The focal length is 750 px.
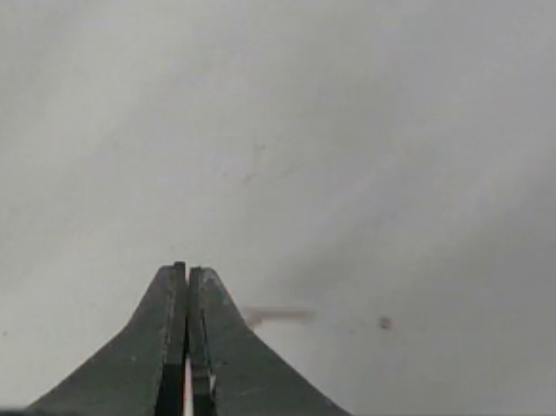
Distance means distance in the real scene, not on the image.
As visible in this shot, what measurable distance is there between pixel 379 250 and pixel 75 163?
0.113 meters

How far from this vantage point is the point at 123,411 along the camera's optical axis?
79 mm

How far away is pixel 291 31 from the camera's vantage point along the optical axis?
0.873 feet

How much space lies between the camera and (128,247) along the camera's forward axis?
259mm

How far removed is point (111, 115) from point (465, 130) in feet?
0.404

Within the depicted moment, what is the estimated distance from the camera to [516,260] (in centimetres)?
24.0

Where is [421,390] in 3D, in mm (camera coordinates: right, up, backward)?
(43, -56, -236)

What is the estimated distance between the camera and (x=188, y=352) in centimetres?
10.1

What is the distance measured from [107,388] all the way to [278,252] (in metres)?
0.166

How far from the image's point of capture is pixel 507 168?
24.6cm

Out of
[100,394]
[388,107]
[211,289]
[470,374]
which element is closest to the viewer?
[100,394]

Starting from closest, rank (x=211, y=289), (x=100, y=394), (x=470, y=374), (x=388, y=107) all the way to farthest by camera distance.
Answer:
(x=100, y=394) < (x=211, y=289) < (x=470, y=374) < (x=388, y=107)

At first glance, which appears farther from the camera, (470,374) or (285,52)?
(285,52)

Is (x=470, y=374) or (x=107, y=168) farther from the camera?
(x=107, y=168)

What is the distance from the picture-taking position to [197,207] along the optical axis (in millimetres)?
258

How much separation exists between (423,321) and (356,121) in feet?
0.227

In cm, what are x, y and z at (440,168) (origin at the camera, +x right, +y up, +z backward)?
(5.2, 1.3, -24.9)

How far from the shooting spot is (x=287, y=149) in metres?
0.258

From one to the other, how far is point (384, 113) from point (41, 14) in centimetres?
13.8

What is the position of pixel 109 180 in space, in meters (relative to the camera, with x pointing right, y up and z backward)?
(-0.061, 0.010, -0.265)

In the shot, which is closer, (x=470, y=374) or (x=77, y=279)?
(x=470, y=374)

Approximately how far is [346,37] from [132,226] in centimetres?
9.9

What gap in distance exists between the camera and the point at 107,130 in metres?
0.269
